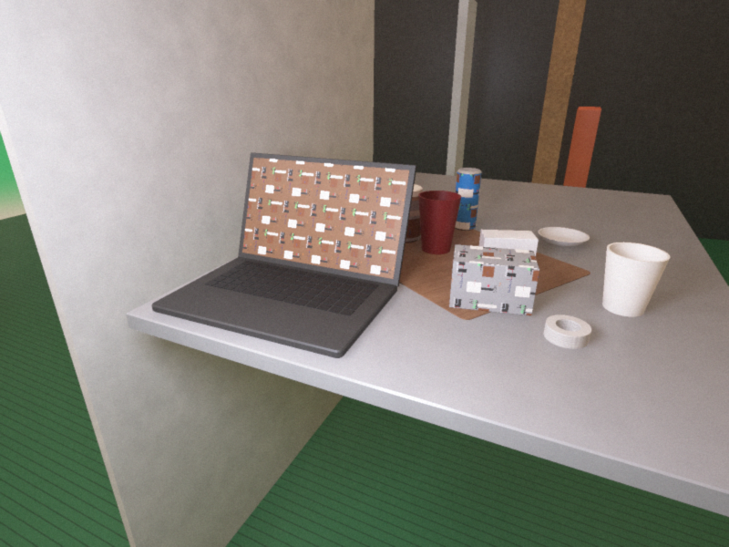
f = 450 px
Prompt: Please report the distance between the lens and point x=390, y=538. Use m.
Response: 1.285 meters.

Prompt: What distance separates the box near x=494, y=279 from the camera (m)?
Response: 0.650 meters.

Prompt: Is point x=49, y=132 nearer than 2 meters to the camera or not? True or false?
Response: True.

